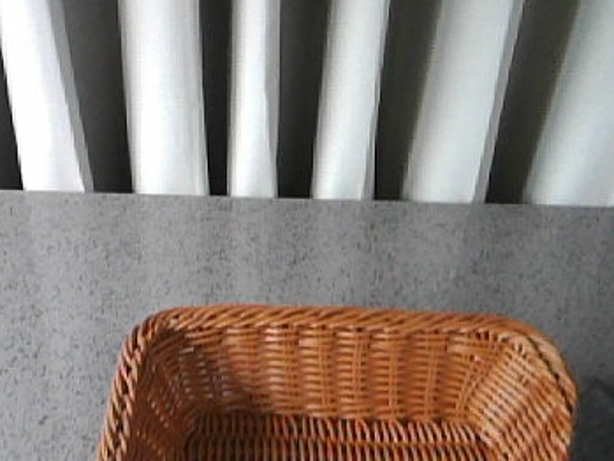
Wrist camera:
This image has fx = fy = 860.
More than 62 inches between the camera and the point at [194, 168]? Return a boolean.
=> false
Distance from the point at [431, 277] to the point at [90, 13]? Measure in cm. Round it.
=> about 32 centimetres
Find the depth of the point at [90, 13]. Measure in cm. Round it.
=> about 64 centimetres
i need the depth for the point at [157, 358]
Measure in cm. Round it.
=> about 48 centimetres
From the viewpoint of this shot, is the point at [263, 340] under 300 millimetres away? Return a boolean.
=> false
